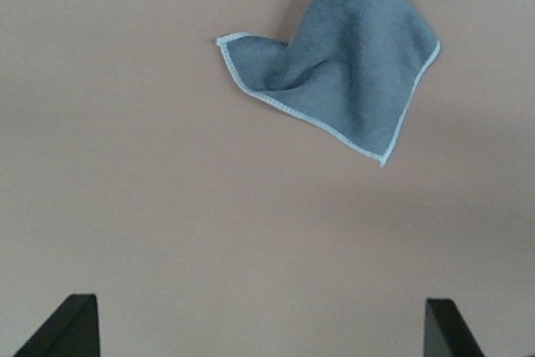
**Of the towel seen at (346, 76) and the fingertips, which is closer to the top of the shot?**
the towel seen at (346, 76)

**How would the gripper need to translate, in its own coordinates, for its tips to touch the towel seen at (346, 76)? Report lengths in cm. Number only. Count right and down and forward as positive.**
+5.6, -4.5, +38.7

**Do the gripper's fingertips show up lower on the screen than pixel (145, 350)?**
no

